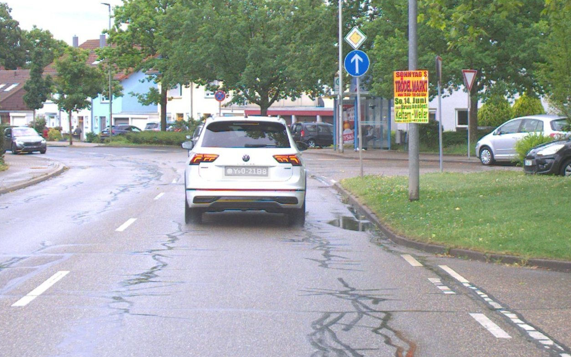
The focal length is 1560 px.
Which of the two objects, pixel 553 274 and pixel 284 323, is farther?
pixel 553 274

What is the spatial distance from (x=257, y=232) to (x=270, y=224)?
4.60ft

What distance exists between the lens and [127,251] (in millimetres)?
18597

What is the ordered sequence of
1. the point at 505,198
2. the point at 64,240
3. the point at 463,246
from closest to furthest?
the point at 463,246
the point at 64,240
the point at 505,198

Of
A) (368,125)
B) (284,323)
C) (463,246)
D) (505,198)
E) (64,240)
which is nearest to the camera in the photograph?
(284,323)

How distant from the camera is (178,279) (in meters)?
15.6

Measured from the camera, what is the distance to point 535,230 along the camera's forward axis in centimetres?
1941

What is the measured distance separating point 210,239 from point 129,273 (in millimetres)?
4640

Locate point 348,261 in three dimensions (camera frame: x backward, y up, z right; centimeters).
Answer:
(-1783, -94, 72)

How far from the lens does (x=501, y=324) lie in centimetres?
1233

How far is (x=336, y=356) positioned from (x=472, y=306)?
3523 millimetres

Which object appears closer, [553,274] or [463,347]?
[463,347]

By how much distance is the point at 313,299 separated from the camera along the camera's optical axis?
1398 centimetres

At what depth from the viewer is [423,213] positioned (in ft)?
77.7

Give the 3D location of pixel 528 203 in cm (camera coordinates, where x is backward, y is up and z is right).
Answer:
(-2316, -38, 360)

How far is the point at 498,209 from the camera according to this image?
2276 cm

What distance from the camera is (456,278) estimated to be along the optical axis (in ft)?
53.3

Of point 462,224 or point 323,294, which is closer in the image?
point 323,294

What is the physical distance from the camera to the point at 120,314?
12897 mm

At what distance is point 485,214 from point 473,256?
4355 millimetres

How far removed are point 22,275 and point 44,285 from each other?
1015mm

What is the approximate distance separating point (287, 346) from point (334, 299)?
2.98m

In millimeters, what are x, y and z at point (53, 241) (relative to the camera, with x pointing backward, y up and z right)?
(-20214, -808, -3008)
